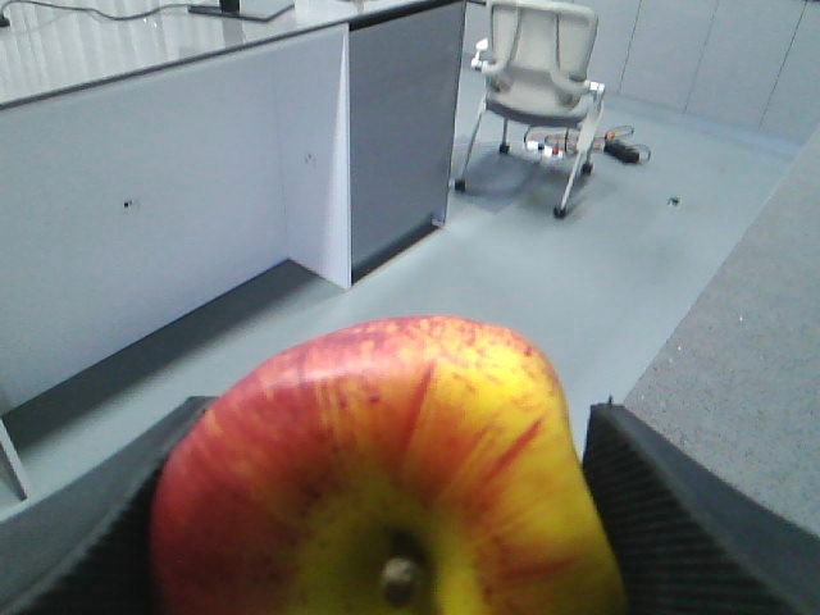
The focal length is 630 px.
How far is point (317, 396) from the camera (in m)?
0.091
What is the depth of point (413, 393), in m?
0.091
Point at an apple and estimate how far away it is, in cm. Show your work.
Location: (388, 468)
Edge pixels: (164, 465), (579, 465)
Size in the image = 579 − 164 = 415 px
Physical size ≈ 6.1 cm
Depth = focal length × physical size / size in the image = 630 × 6.1 / 415 = 9.3 cm
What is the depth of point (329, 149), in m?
2.037
